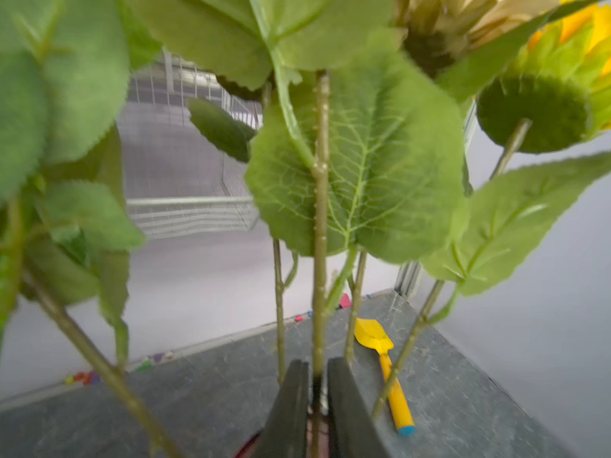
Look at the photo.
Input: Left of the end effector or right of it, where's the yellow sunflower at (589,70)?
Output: right
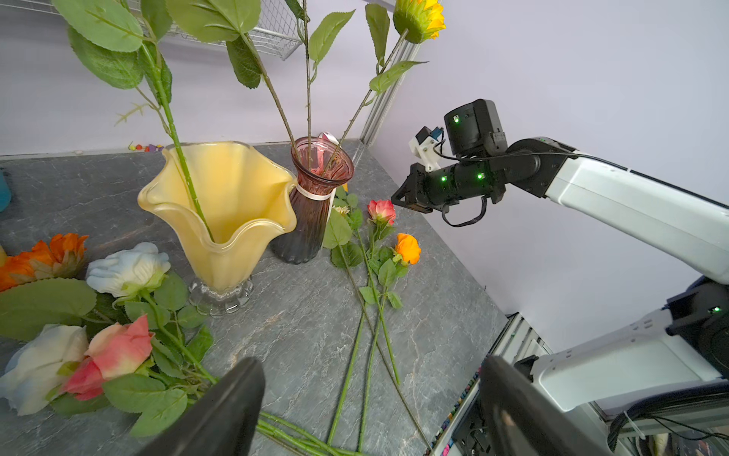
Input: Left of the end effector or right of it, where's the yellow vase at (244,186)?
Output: left
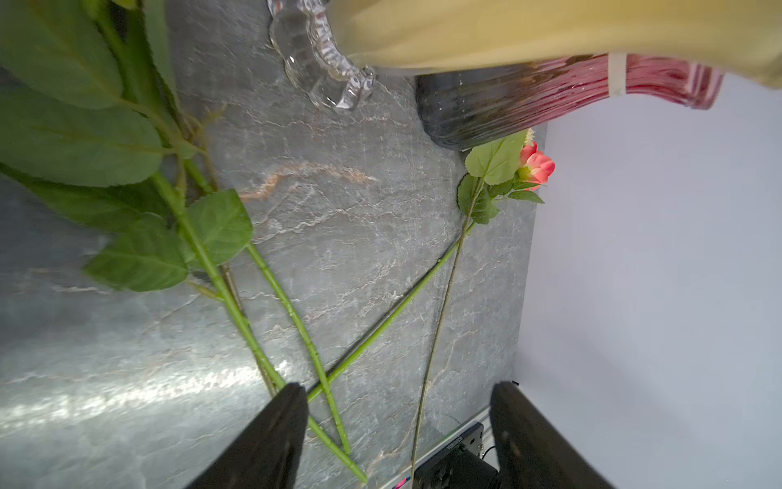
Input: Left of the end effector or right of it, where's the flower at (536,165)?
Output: right
